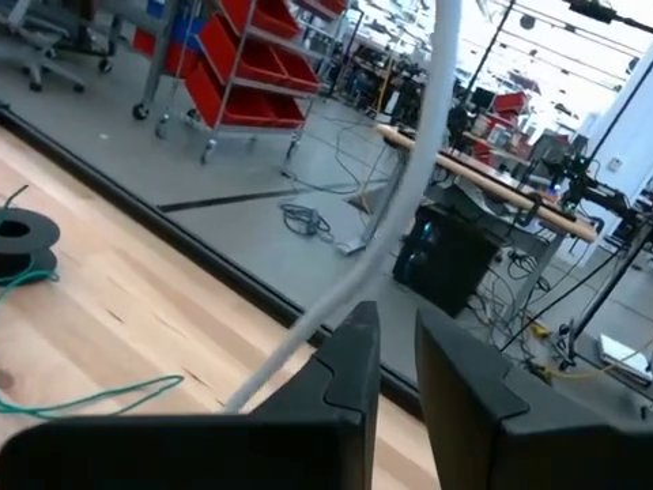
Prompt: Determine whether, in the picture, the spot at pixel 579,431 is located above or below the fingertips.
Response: below

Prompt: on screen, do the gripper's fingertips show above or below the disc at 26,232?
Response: below

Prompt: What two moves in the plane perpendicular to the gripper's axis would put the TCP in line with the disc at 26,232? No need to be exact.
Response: 29cm to the left / 6cm down

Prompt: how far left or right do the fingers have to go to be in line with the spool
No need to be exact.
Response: 28cm to the left

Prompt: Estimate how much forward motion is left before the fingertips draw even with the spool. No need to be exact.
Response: ~22cm

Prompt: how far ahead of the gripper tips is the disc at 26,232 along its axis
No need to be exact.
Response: ~25cm

